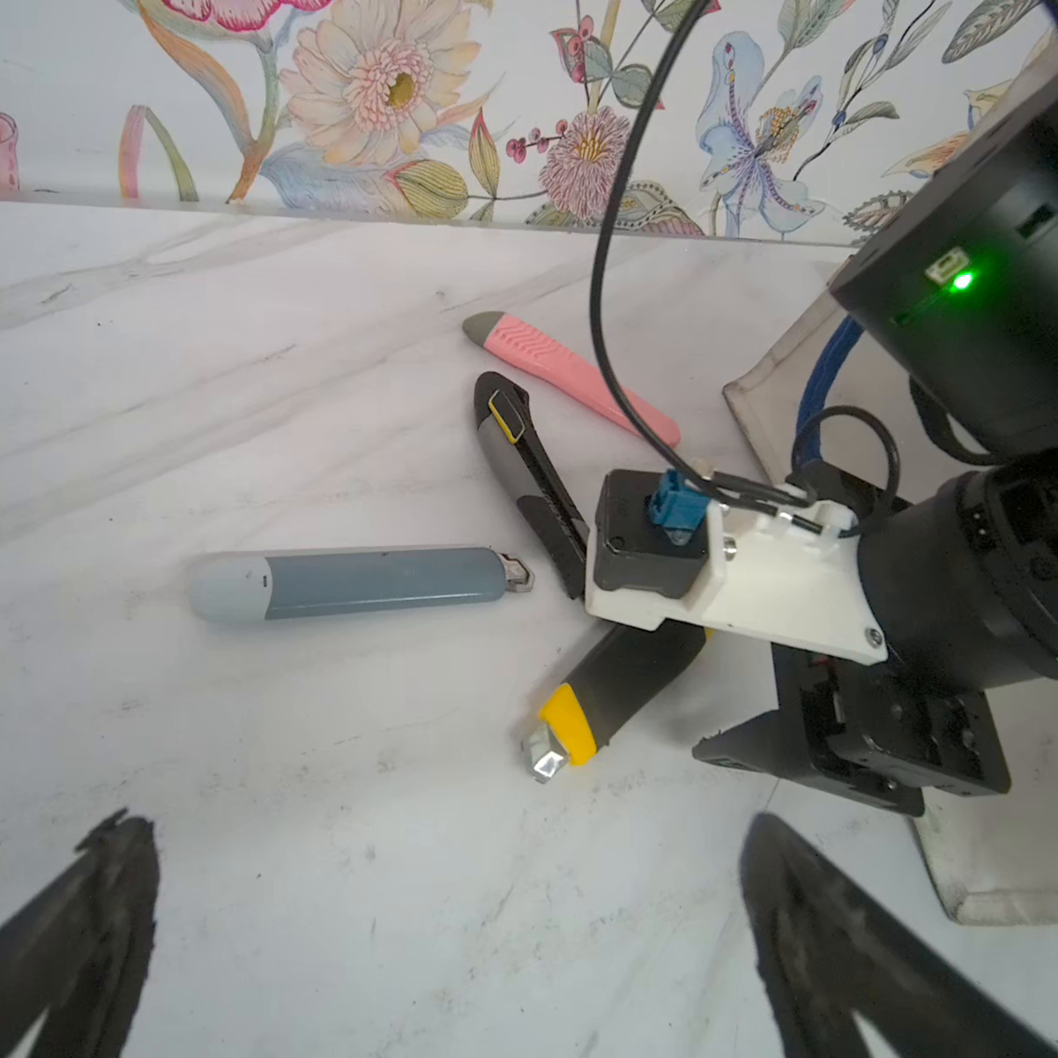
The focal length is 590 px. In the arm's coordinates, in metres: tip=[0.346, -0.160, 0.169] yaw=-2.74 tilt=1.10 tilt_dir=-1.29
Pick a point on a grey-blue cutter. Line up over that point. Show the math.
Grey-blue cutter: at (374, 583)
Going straight down, the gripper lands at: (354, 916)
Gap right in the picture ≈ -0.004 m
Gap up in the picture ≈ 0.121 m
Picture right, in the arm's axes = (cos(yaw), sin(yaw)) = (cos(-2.74), sin(-2.74)) = (-0.920, -0.391)
Picture up, in the arm's axes = (-sin(yaw), cos(yaw)) = (0.391, -0.920)
Move = gap right × picture right + gap up × picture up = -0.004 × (-0.920, -0.391) + 0.121 × (0.391, -0.920) = (0.051, -0.110) m
Goal = tip + move = (0.346, -0.160) + (0.051, -0.110) = (0.397, -0.270) m
Length of the move = √(0.051² + (-0.110)²) = 0.121 m
Lined up already (within 0.02 m)? 0.121 ≥ 0.02, so no
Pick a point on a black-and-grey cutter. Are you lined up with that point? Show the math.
Black-and-grey cutter: at (521, 466)
Going straight down, the gripper lands at: (354, 916)
Gap right in the picture ≈ 0.072 m
Gap up in the picture ≈ 0.197 m
Picture right, in the arm's axes = (cos(yaw), sin(yaw)) = (cos(-2.74), sin(-2.74)) = (-0.920, -0.391)
Picture up, in the arm's axes = (-sin(yaw), cos(yaw)) = (0.391, -0.920)
Move = gap right × picture right + gap up × picture up = 0.072 × (-0.920, -0.391) + 0.197 × (0.391, -0.920) = (0.011, -0.209) m
Goal = tip + move = (0.346, -0.160) + (0.011, -0.209) = (0.357, -0.369) m
Length of the move = √(0.011² + (-0.209)²) = 0.209 m
Lined up (within 0.02 m)? 0.209 ≥ 0.02, so no
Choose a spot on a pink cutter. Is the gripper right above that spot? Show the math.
Pink cutter: at (569, 375)
Going straight down, the gripper lands at: (354, 916)
Gap right in the picture ≈ 0.112 m
Gap up in the picture ≈ 0.281 m
Picture right, in the arm's axes = (cos(yaw), sin(yaw)) = (cos(-2.74), sin(-2.74)) = (-0.920, -0.391)
Picture up, in the arm's axes = (-sin(yaw), cos(yaw)) = (0.391, -0.920)
Move = gap right × picture right + gap up × picture up = 0.112 × (-0.920, -0.391) + 0.281 × (0.391, -0.920) = (0.007, -0.302) m
Goal = tip + move = (0.346, -0.160) + (0.007, -0.302) = (0.353, -0.462) m
Length of the move = √(0.007² + (-0.302)²) = 0.302 m
Lined up (within 0.02 m)? 0.302 ≥ 0.02, so no
